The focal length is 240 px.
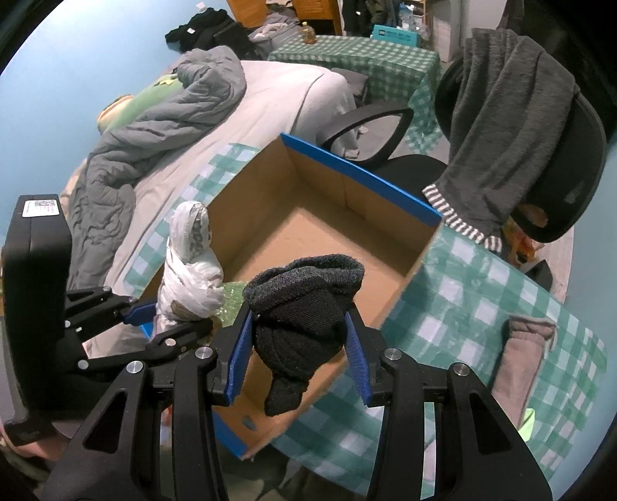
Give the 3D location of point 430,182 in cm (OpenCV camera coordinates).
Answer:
(35.4, -18.0, 55.0)

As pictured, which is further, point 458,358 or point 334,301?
point 458,358

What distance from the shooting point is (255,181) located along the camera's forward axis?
0.30 metres

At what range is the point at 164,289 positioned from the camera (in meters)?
0.15

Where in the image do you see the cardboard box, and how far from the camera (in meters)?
[360, 179], 0.241 meters

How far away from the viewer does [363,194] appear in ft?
0.87

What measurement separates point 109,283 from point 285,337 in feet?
3.42

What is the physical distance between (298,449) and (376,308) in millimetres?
218

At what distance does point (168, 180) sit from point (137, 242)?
28.6 centimetres

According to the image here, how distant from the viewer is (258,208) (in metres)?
0.34

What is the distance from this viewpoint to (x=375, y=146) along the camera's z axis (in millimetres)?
1216

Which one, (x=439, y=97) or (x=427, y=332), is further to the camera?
(x=439, y=97)

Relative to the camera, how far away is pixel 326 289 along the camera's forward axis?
10.2 cm

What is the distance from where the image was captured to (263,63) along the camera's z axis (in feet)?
3.52

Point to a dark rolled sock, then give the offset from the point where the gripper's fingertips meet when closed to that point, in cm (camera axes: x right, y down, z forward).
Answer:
(304, 304), offset (0.1, -1.3, -3.0)

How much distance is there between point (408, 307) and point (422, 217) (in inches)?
4.74

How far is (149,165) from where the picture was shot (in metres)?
0.94

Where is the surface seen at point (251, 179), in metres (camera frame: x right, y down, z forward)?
(-0.060, -0.091, 0.293)

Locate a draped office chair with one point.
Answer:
(555,153)
